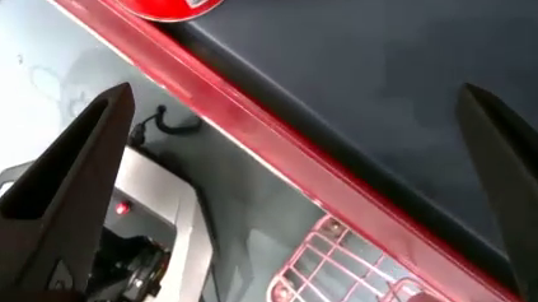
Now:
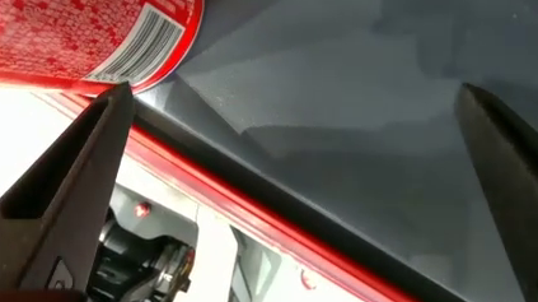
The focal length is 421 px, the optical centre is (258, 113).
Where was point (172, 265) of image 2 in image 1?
[144, 270]
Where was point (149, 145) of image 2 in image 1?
[192, 64]
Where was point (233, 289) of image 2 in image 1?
[203, 299]
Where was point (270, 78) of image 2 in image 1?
[298, 18]
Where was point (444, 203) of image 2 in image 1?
[425, 128]
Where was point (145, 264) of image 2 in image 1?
[118, 264]
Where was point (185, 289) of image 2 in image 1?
[154, 295]
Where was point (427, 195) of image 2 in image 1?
[413, 120]
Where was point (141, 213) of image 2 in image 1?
[122, 211]
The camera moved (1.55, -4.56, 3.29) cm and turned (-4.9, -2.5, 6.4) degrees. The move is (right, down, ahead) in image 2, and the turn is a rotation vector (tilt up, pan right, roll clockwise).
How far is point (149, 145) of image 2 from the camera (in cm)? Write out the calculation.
Match in image 1: (192, 64)
Lens distortion: small
Corrected for the turn = (192, 64) rotated by (4.9, 2.5, -6.4) degrees = (203, 34)
Disparity in y = 34 - 145 = -111 px
Pixels from centre = 34 - 113 = -79 px
Depth = (focal length * move down - pixels from centre * move ahead) / disparity = (421 * (-4.56) - (-79) * 3.29) / (-111) = (-1919.76 - (-259.91)) / (-111) = -1659.85 / (-111) = 15.0 cm
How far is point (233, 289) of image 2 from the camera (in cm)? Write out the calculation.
Match in image 1: (203, 299)
Lens distortion: small
Corrected for the turn = (203, 299) rotated by (4.9, 2.5, -6.4) degrees = (241, 261)
Disparity in y = 261 - 289 = -28 px
Pixels from centre = 261 - 113 = 148 px
Depth = (focal length * move down - pixels from centre * move ahead) / disparity = (421 * (-4.56) - 148 * 3.29) / (-28) = (-1919.76 - 486.92) / (-28) = -2406.68 / (-28) = 86.0 cm
